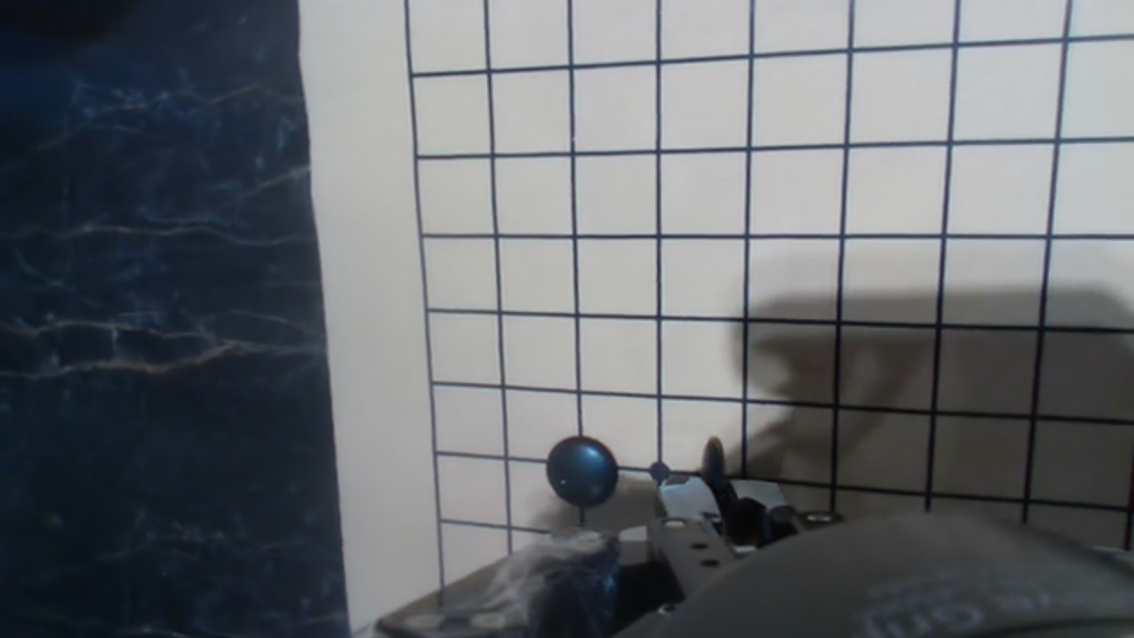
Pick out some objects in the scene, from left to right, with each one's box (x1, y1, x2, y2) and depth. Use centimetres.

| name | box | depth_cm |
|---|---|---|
| white grid paper sheet | [406, 0, 1134, 581] | 20.6 |
| dark blue ball | [548, 436, 618, 507] | 23.6 |

